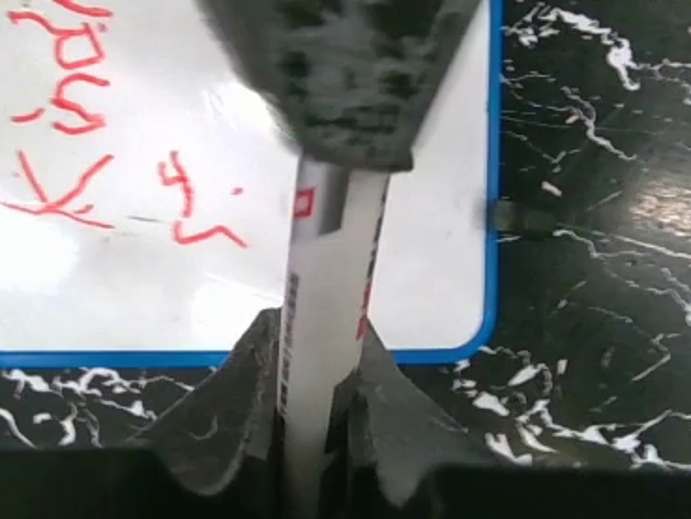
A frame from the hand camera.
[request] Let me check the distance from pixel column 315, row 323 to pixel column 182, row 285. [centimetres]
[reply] 19.1 centimetres
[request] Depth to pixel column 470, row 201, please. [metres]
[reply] 0.305 metres
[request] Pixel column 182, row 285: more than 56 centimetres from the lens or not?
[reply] No
